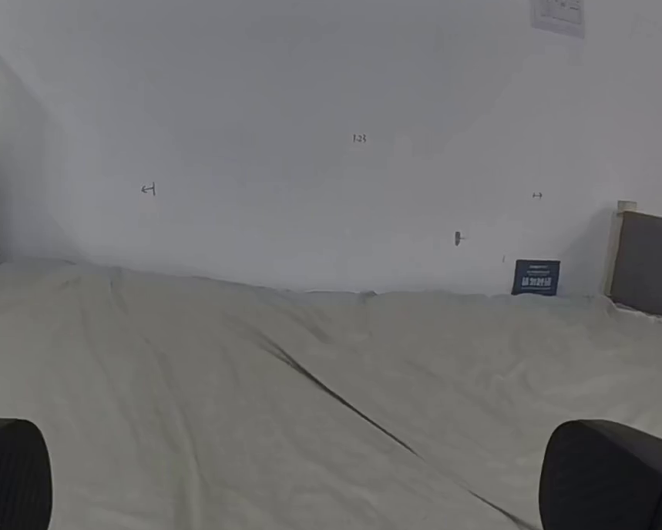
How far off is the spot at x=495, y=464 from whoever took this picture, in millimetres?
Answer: ~558 millimetres
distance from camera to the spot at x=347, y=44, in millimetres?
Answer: ~1211 millimetres
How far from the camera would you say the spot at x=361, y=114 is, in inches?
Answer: ~49.7 inches
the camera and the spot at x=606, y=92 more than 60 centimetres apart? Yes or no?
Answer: yes
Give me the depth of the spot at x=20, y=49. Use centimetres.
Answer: ~113.8 centimetres
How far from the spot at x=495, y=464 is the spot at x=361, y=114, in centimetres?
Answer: ~102.5 centimetres
